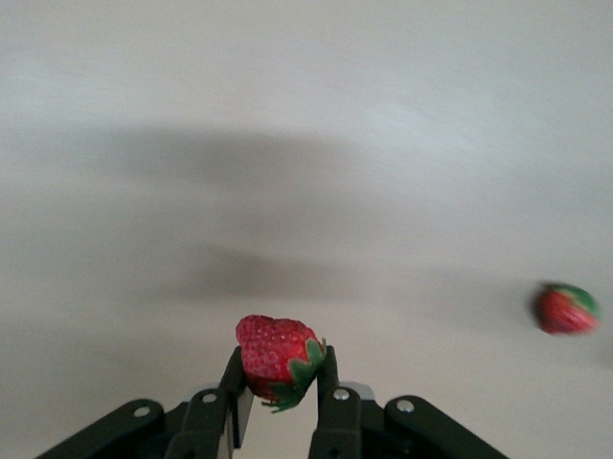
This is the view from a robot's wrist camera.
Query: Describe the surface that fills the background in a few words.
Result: a smooth, pale grey surface
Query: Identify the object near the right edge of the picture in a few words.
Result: a red strawberry with green leaves
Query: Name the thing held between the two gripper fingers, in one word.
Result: strawberry
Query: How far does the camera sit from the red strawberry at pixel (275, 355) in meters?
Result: About 0.134 meters
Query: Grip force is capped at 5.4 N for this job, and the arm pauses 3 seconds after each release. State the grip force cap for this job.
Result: 5.4 N
